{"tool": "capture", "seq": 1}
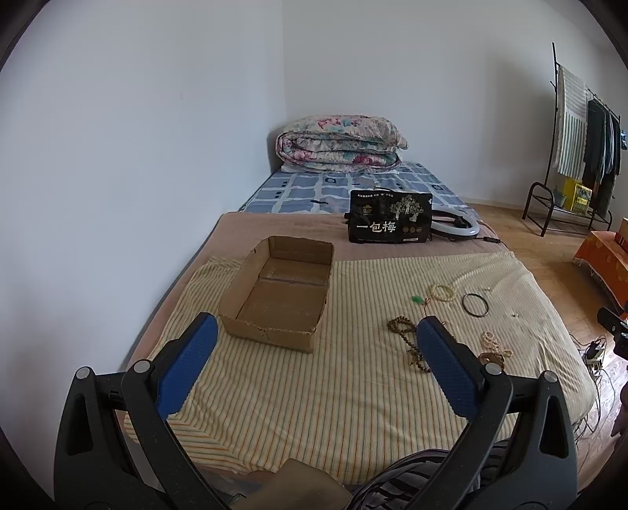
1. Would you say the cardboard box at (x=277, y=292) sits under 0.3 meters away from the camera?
No.
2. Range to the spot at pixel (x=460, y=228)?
About 0.656 meters.
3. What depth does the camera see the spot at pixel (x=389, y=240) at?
About 0.657 meters.
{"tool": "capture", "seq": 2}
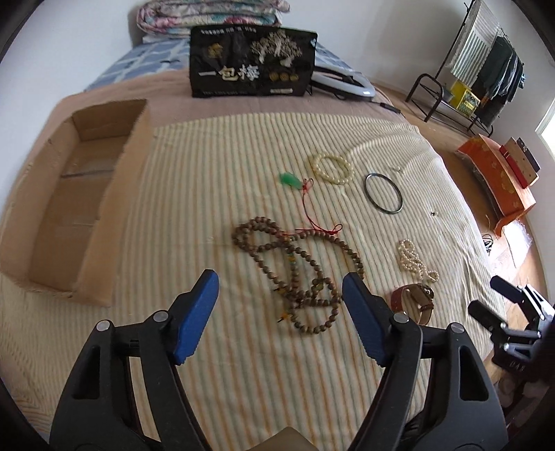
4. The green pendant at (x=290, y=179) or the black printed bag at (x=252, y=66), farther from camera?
The black printed bag.
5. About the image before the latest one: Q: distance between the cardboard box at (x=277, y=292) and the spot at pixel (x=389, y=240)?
About 0.349 meters.
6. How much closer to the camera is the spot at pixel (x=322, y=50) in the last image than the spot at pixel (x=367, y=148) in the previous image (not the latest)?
0.449 meters.
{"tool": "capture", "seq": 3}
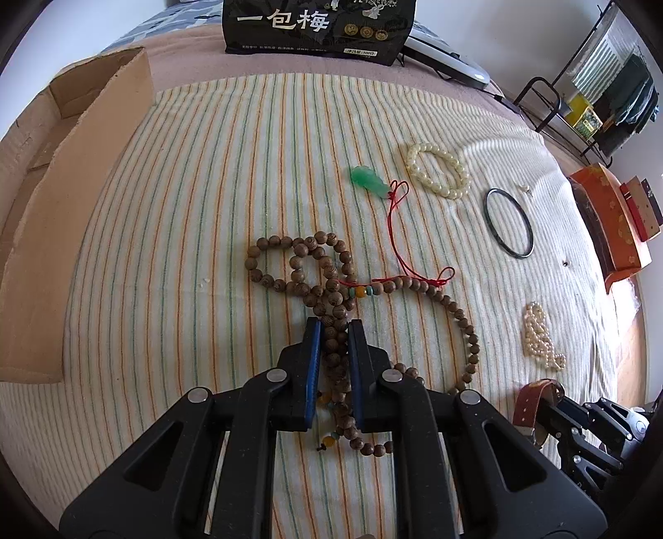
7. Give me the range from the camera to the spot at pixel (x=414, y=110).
About 0.221 meters.
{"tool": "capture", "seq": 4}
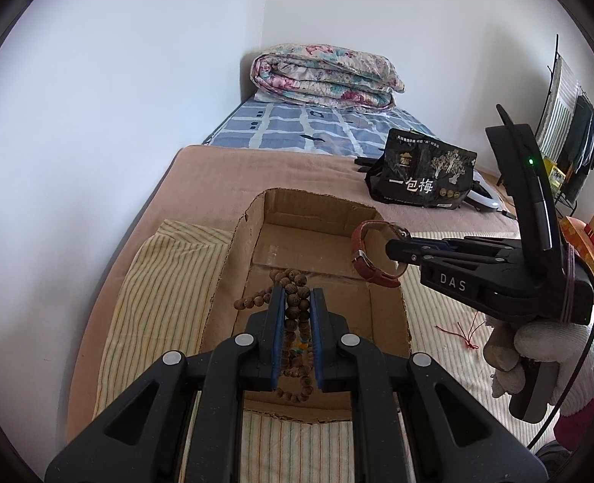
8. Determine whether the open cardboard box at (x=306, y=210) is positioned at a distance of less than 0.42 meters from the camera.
Yes.
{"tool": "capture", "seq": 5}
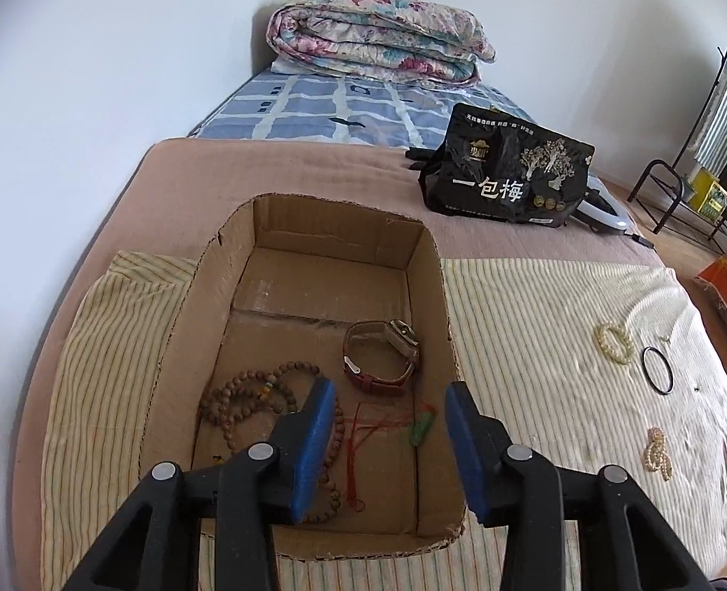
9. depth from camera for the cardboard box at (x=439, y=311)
About 0.236 meters.
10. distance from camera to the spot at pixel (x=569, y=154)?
About 0.366 meters.
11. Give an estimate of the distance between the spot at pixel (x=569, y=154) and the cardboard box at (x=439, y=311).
About 0.336 meters.
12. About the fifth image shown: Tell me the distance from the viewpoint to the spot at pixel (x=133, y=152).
About 0.373 meters.
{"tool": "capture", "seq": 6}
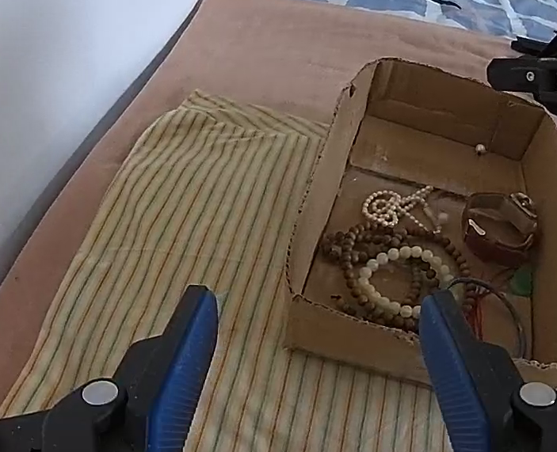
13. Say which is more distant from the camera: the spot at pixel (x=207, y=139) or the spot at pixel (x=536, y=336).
The spot at pixel (x=207, y=139).
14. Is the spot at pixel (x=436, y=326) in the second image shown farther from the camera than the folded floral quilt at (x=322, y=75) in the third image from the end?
No.
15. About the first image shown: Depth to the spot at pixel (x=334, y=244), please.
About 0.666 meters.
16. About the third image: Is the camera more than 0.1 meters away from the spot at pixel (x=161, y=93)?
Yes.
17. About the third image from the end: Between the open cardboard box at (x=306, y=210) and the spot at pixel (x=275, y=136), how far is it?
About 0.423 meters.
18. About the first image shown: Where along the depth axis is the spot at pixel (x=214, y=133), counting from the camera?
About 0.681 meters.
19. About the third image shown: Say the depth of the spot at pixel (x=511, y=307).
About 0.158 meters.
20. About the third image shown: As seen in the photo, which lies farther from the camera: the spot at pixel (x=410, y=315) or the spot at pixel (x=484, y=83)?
The spot at pixel (x=484, y=83).
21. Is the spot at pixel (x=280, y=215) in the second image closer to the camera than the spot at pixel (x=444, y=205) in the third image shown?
No.
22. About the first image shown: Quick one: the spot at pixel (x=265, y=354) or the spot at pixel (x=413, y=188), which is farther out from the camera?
The spot at pixel (x=413, y=188).
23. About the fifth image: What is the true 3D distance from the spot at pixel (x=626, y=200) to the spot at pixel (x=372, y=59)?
About 1.745 meters.
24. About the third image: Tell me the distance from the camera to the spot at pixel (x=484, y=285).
About 0.158 meters.
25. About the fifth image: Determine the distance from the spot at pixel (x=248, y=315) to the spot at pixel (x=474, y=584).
About 0.270 meters.
